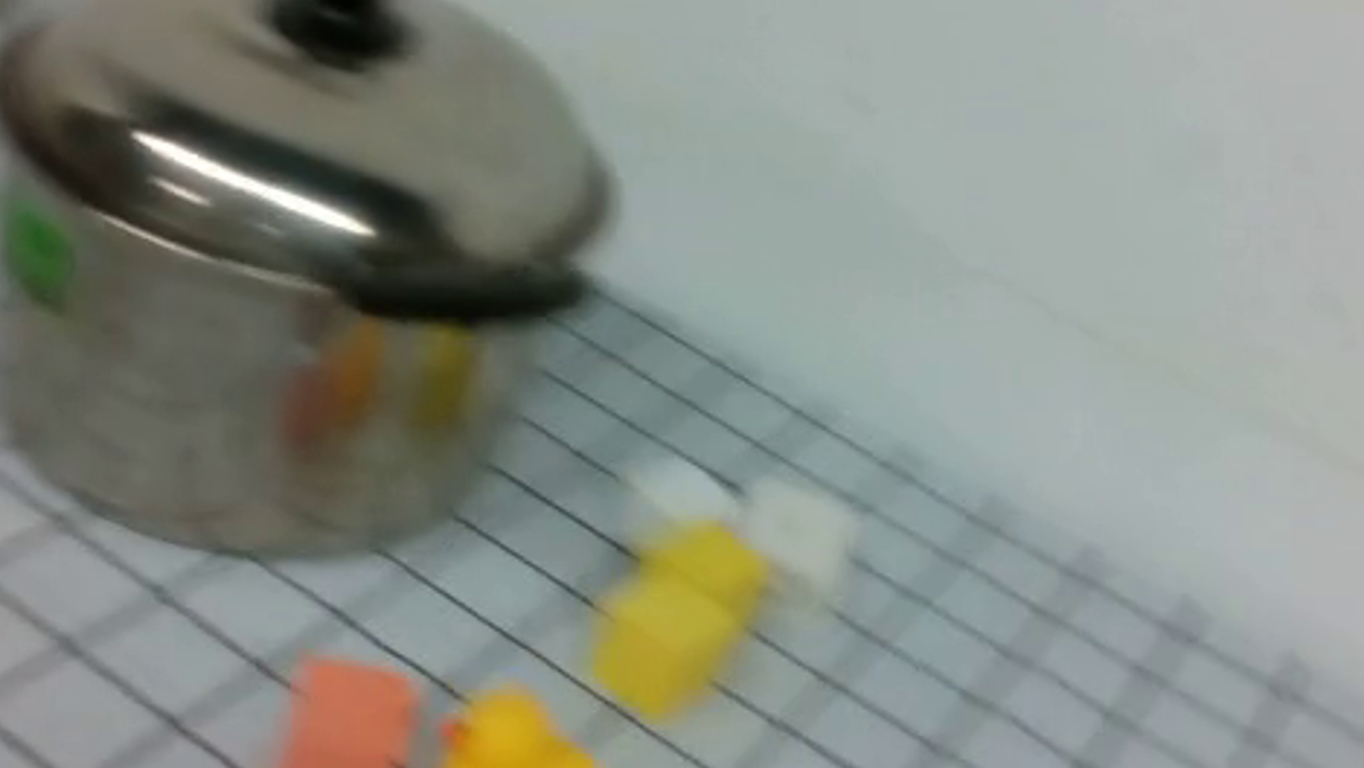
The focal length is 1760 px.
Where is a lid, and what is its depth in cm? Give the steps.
Position in the image: (280, 112)
Edge pixels: (44, 26), (601, 173)
Size in the image = √((601 − 44)² + (173 − 26)²) = 576 px
Physical size ≈ 19.6 cm
Depth = focal length × physical size ÷ size in the image = 1760 × 19.6 ÷ 576 = 59.9 cm
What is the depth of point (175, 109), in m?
0.557
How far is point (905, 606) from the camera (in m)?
0.713
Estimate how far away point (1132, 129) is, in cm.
72.8
